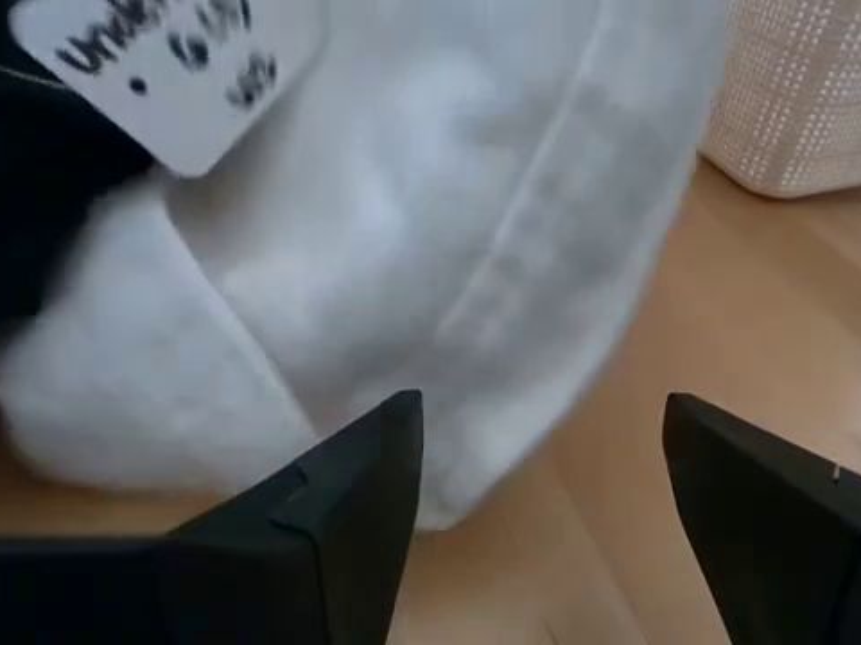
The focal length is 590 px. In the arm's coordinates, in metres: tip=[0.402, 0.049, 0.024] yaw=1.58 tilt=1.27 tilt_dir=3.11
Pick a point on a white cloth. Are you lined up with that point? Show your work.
White cloth: pixel (386, 269)
Spot straight below the gripper: (515, 549)
Offset right in the picture ≈ -0.035 m
Offset up in the picture ≈ 0.020 m
Picture right, in the arm's axes = (cos(yaw), sin(yaw)) = (cos(1.58), sin(1.58)) = (-0.009, 1.000)
Picture up, in the arm's axes = (-sin(yaw), cos(yaw)) = (-1.000, -0.009)
Move = offset right × picture right + offset up × picture up = -0.035 × (-0.009, 1.000) + 0.020 × (-1.000, -0.009) = (-0.020, -0.035) m
Target = tip + move = (0.402, 0.049) + (-0.020, -0.035) = (0.382, 0.014) m
Distance to move = √((-0.020)² + (-0.035)²) = 0.040 m
Lined up (within 0.02 m)? 0.040 ≥ 0.02, so no
